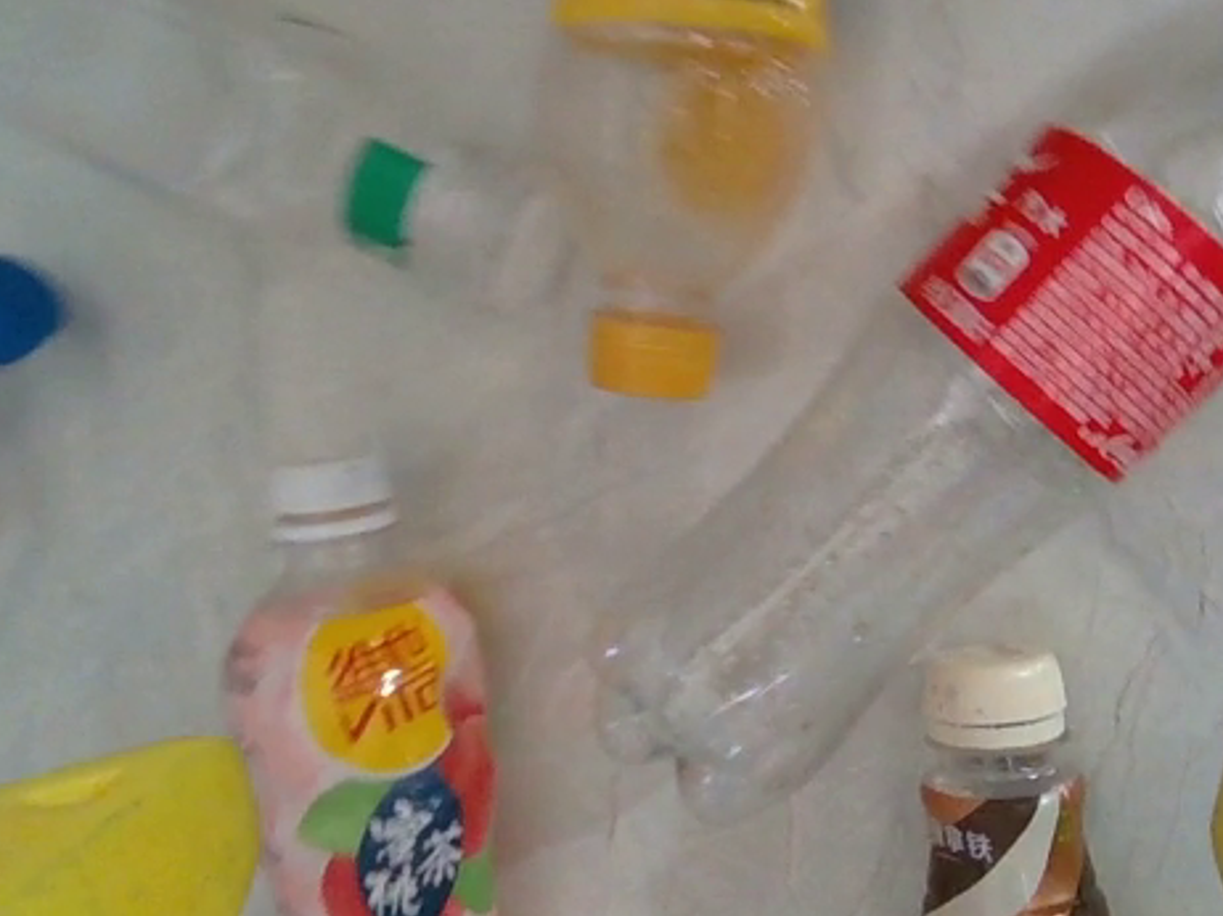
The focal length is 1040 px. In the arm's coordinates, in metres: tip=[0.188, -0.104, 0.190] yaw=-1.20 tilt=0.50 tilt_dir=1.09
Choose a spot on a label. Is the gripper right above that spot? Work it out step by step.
Label: pixel (1097, 303)
Spot straight below the gripper: (937, 525)
Offset right in the picture ≈ 0.029 m
Offset up in the picture ≈ 0.044 m
Picture right, in the arm's axes = (cos(yaw), sin(yaw)) = (cos(-1.20), sin(-1.20)) = (0.362, -0.932)
Picture up, in the arm's axes = (-sin(yaw), cos(yaw)) = (0.932, 0.362)
Move = offset right × picture right + offset up × picture up = 0.029 × (0.362, -0.932) + 0.044 × (0.932, 0.362) = (0.052, -0.011) m
Target = tip + move = (0.188, -0.104) + (0.052, -0.011) = (0.240, -0.115) m
Distance to move = √(0.052² + (-0.011)²) = 0.053 m
Lined up (within 0.02 m)? 0.053 ≥ 0.02, so no
